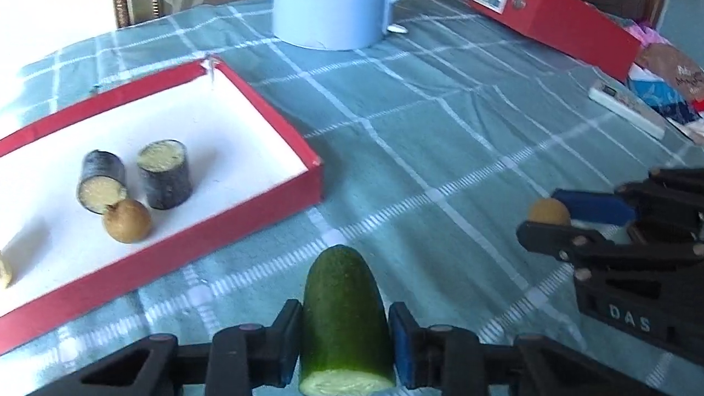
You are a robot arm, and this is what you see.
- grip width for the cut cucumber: 29 mm
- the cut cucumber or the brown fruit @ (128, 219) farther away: the brown fruit
